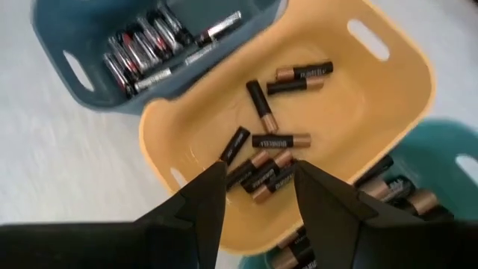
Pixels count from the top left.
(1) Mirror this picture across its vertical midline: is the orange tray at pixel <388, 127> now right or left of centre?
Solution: left
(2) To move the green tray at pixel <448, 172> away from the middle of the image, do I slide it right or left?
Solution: right
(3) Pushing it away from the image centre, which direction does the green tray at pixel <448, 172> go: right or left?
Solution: right
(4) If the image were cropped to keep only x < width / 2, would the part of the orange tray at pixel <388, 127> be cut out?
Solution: yes
